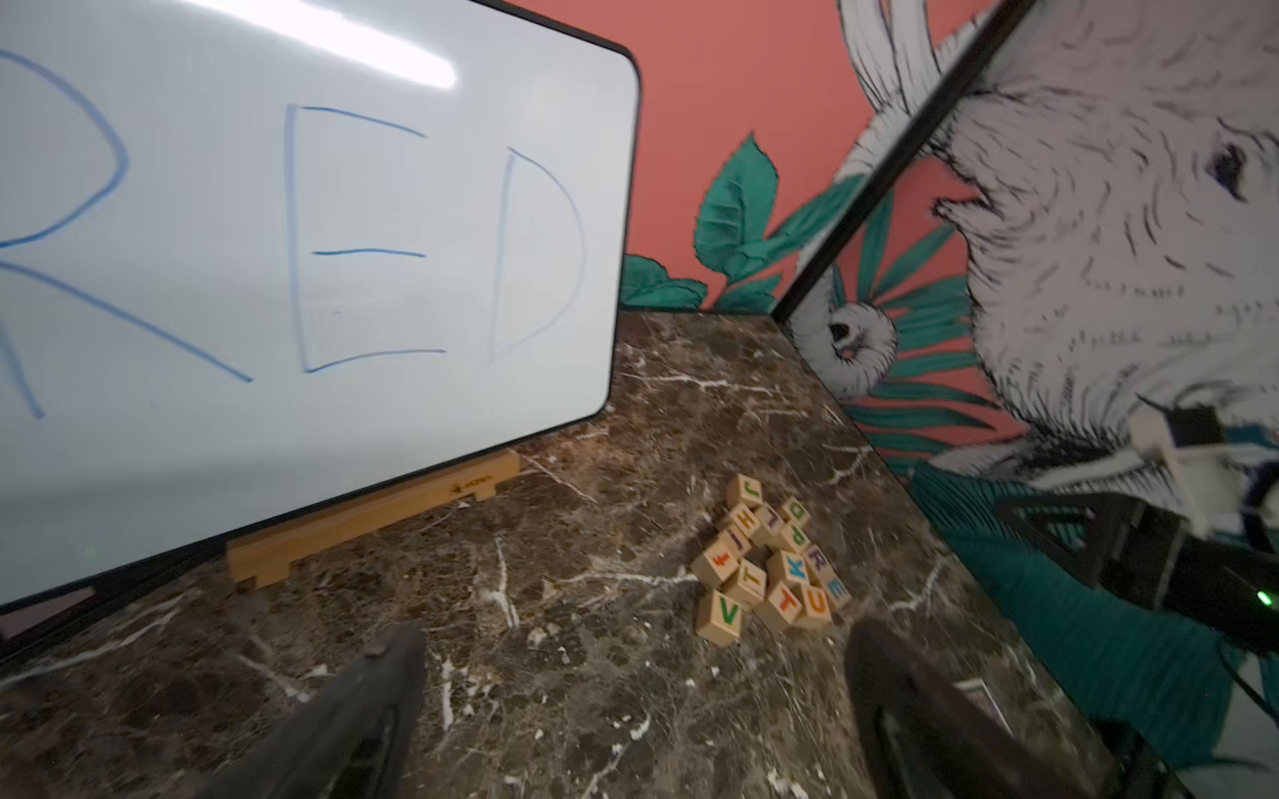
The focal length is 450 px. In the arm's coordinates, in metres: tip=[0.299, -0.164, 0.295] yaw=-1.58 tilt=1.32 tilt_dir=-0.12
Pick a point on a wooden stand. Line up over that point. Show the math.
Wooden stand: at (260, 556)
Going straight down, the gripper lands: below the image
Gap right in the image ≈ -0.144 m
Gap up in the image ≈ 0.098 m
Image right, in the arm's axes = (cos(yaw), sin(yaw)) = (cos(-1.58), sin(-1.58)) = (-0.009, -1.000)
Image up, in the arm's axes = (-sin(yaw), cos(yaw)) = (1.000, -0.009)
Move = gap right × image right + gap up × image up = -0.144 × (-0.009, -1.000) + 0.098 × (1.000, -0.009) = (0.099, 0.143) m
Goal = tip + move = (0.299, -0.164) + (0.099, 0.143) = (0.398, -0.021) m
Distance to move = √(0.099² + 0.143²) = 0.174 m
Already lined up (within 0.02 m)? 0.174 ≥ 0.02, so no
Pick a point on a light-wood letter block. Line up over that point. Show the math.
Light-wood letter block: at (713, 567)
Going straight down, the gripper lands: below the image
Gap right in the image ≈ 0.195 m
Gap up in the image ≈ 0.172 m
Image right, in the arm's axes = (cos(yaw), sin(yaw)) = (cos(-1.58), sin(-1.58)) = (-0.009, -1.000)
Image up, in the arm's axes = (-sin(yaw), cos(yaw)) = (1.000, -0.009)
Move = gap right × image right + gap up × image up = 0.195 × (-0.009, -1.000) + 0.172 × (1.000, -0.009) = (0.170, -0.197) m
Goal = tip + move = (0.299, -0.164) + (0.170, -0.197) = (0.469, -0.361) m
Distance to move = √(0.170² + (-0.197)²) = 0.260 m
Already lined up (within 0.02 m)? 0.260 ≥ 0.02, so no
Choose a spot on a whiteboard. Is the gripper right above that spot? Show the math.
Whiteboard: at (313, 204)
Going straight down, the gripper lands: below the image
Gap right in the image ≈ -0.160 m
Gap up in the image ≈ 0.207 m
Image right, in the arm's axes = (cos(yaw), sin(yaw)) = (cos(-1.58), sin(-1.58)) = (-0.009, -1.000)
Image up, in the arm's axes = (-sin(yaw), cos(yaw)) = (1.000, -0.009)
Move = gap right × image right + gap up × image up = -0.160 × (-0.009, -1.000) + 0.207 × (1.000, -0.009) = (0.208, 0.158) m
Goal = tip + move = (0.299, -0.164) + (0.208, 0.158) = (0.507, -0.006) m
Distance to move = √(0.208² + 0.158²) = 0.261 m
Lined up (within 0.02 m)? 0.261 ≥ 0.02, so no
